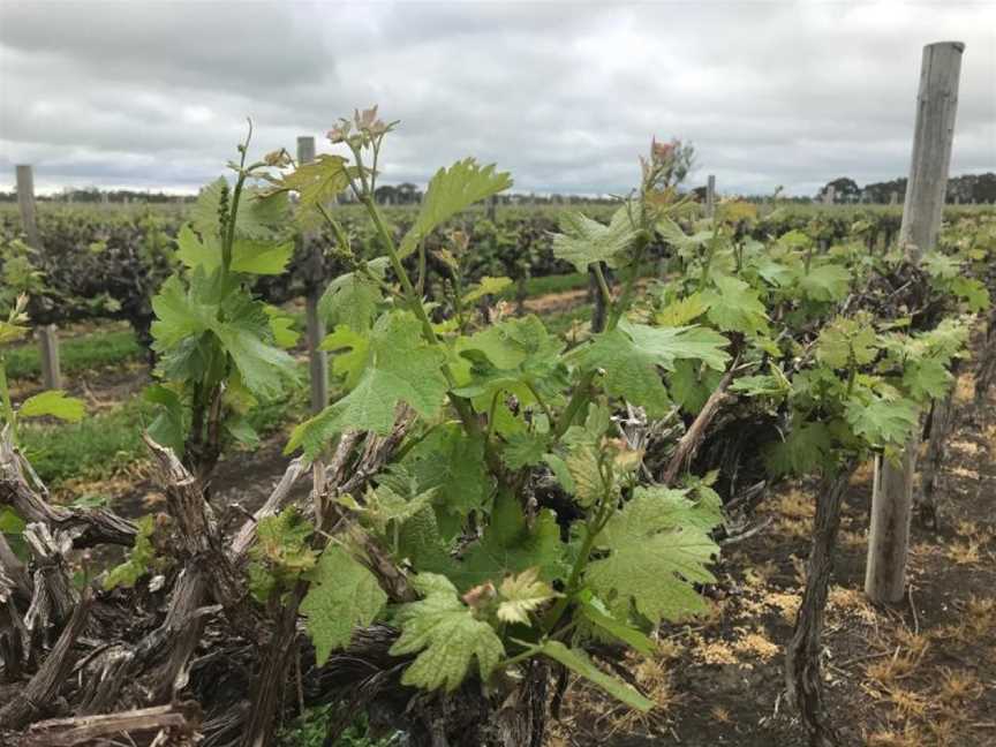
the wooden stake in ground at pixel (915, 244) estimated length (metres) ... 1.7
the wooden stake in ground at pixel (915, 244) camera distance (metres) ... 3.4
